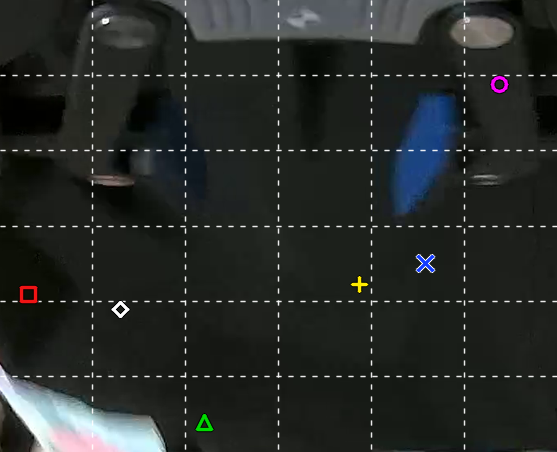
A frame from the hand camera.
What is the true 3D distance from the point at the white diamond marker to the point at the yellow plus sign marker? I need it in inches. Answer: 5.8 inches
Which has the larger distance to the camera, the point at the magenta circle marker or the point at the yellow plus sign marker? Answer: the point at the yellow plus sign marker
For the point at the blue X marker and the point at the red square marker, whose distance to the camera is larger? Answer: the point at the red square marker
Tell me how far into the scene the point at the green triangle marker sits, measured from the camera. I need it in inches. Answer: 13.2 inches
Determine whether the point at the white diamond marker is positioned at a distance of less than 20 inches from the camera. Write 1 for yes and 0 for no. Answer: 1
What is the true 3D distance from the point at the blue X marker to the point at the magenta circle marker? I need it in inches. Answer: 7.7 inches
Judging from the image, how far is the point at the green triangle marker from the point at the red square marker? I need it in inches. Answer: 5.1 inches
